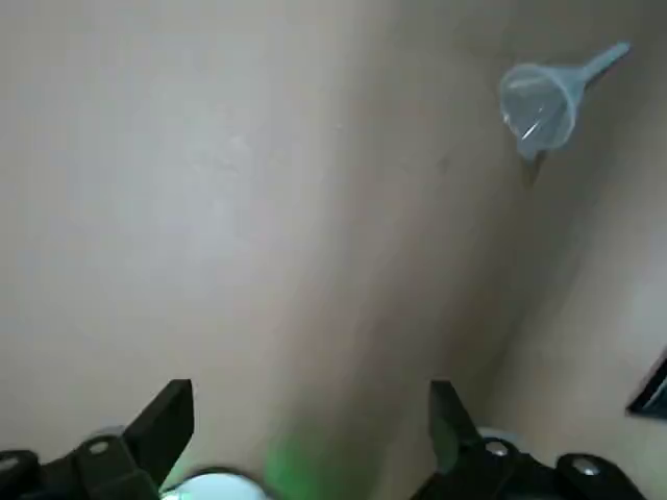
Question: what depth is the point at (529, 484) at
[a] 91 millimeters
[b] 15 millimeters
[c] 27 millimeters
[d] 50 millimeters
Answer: a

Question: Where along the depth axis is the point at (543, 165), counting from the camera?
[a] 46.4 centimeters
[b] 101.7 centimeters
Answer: a

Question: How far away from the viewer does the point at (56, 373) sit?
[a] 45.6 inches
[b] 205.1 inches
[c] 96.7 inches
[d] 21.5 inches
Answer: d

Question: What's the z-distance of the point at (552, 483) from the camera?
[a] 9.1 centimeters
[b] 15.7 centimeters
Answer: a

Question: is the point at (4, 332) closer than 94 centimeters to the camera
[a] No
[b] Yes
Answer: b

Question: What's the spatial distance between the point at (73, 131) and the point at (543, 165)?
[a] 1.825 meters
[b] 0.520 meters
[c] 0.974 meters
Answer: b

